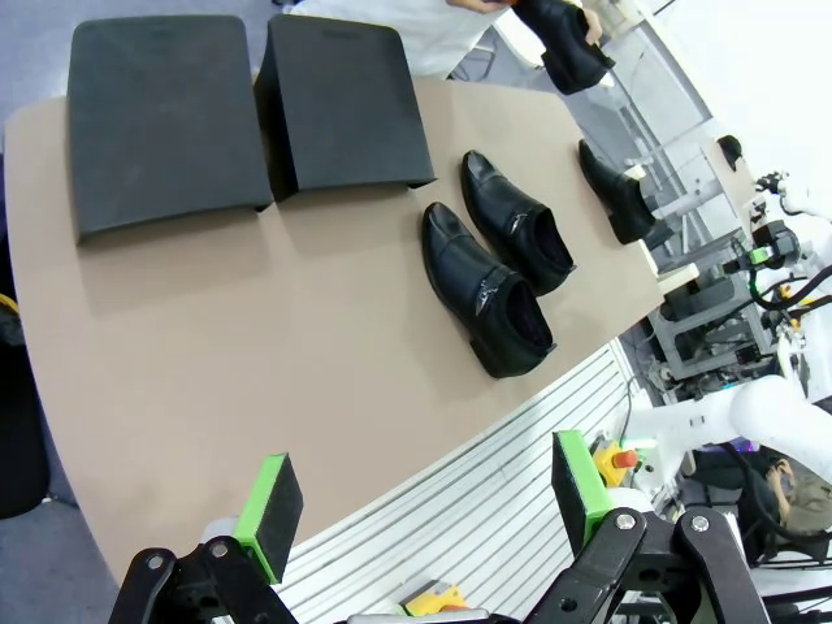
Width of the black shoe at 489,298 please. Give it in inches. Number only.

3.9

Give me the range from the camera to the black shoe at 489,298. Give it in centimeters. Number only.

60.6

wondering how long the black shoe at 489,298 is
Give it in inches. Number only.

10.5

